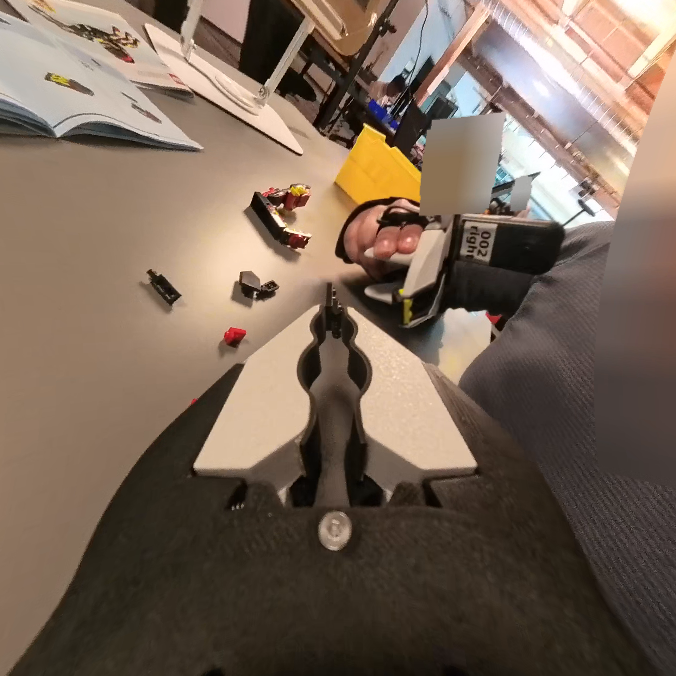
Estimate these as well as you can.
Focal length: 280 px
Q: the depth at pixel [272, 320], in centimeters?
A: 20.9 cm
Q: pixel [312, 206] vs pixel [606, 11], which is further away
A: pixel [606, 11]
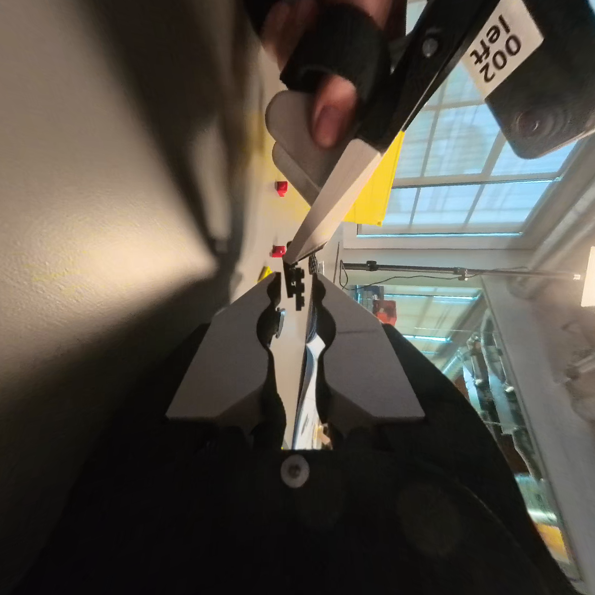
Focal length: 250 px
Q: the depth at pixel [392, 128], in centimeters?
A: 10.2 cm
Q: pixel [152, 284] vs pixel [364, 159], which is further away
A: pixel [364, 159]
